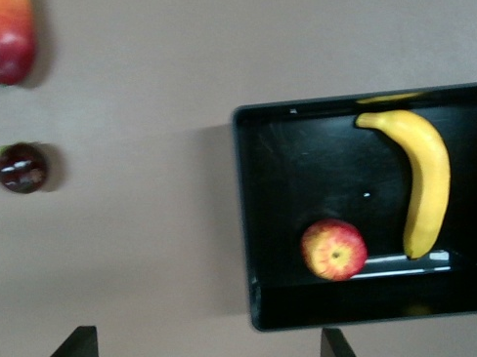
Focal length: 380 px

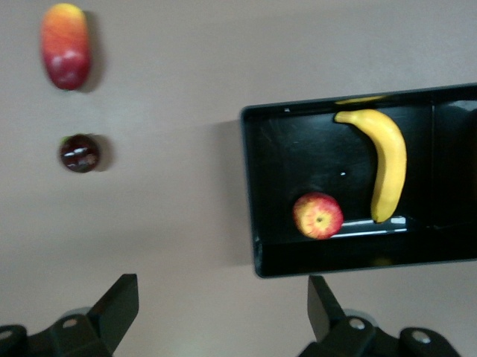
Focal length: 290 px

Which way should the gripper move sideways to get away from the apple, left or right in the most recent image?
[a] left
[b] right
[a]
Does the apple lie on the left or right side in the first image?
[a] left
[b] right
[b]
